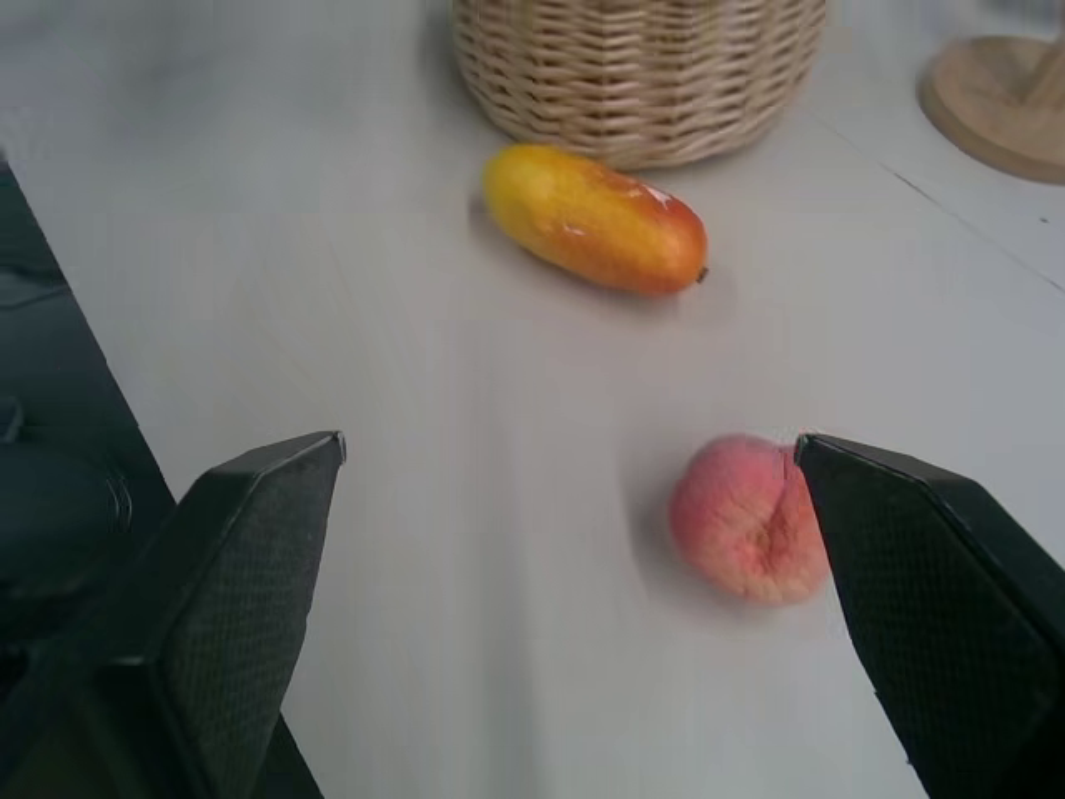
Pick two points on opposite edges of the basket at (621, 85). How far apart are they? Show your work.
Real size ≈ 17.7 cm
Edges: (466, 85), (797, 85)
Size in the image = 797 - 466 = 331 px
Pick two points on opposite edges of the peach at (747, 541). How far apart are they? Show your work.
Real size ≈ 5.6 cm
Edges: (719, 439), (766, 605)
Size in the image = √((766 - 719)² + (605 - 439)²) = 173 px
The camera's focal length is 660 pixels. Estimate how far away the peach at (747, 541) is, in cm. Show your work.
Depth = focal length · real size / size in the image = 660 · 5.6 / 173 = 21.4 cm
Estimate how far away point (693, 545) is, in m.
0.214
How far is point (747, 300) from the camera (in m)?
0.319
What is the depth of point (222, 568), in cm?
6.1
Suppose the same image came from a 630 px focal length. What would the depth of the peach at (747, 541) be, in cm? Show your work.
Depth = focal length · real size / size in the image = 630 · 5.6 / 173 = 20.4 cm
